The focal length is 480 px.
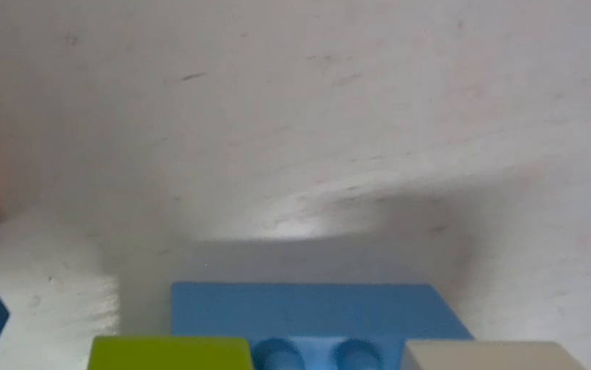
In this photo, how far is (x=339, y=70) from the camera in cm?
9.2

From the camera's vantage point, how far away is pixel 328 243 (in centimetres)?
10.4

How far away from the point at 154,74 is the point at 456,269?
72 mm

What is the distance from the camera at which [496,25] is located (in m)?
0.094

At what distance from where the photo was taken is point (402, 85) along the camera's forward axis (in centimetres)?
9.5

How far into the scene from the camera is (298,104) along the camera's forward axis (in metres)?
0.092

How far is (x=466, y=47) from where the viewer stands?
0.311ft

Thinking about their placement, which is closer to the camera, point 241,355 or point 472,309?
point 241,355

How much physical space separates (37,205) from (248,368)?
50mm

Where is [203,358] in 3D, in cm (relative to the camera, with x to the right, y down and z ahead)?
(-1.8, 3.0, 9.1)

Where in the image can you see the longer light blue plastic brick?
[310, 314]

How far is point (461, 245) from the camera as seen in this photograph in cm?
11.1

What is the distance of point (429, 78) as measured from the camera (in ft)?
0.314

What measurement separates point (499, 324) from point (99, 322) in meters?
0.086

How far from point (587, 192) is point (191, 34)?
0.270 ft

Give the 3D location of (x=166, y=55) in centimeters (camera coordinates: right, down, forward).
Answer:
(-2.3, -2.2, 8.4)

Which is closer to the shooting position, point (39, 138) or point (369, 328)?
point (39, 138)
